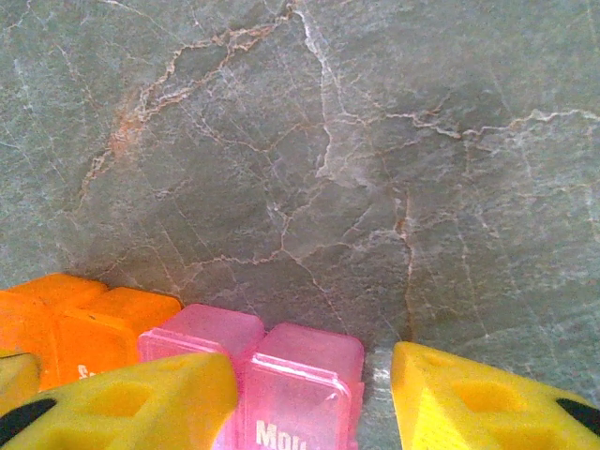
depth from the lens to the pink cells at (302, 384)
0.083 m.
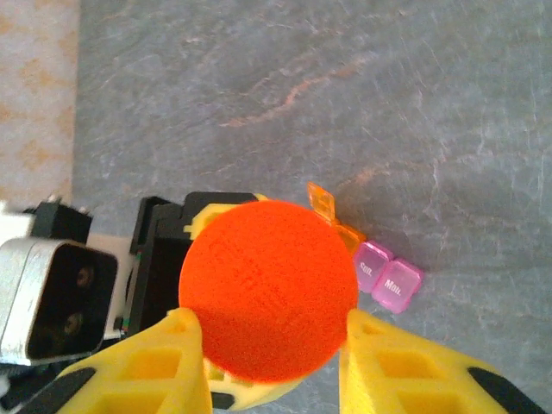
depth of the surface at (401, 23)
0.283 m.
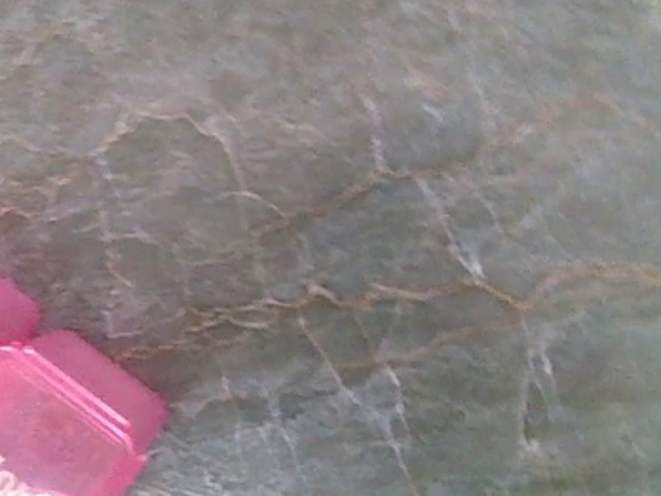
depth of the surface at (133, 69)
0.125 m.
